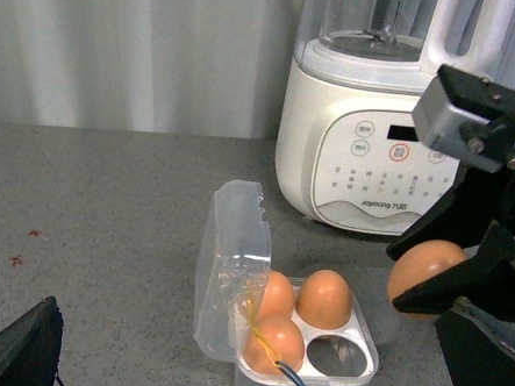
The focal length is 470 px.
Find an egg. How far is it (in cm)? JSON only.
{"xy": [426, 270], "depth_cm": 25.8}
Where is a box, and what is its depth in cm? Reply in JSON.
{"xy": [355, 363], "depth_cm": 32.1}
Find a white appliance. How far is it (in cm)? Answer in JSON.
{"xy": [372, 152], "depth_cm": 43.8}
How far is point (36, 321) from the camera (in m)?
0.088
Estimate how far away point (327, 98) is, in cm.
43.9
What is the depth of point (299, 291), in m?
0.366
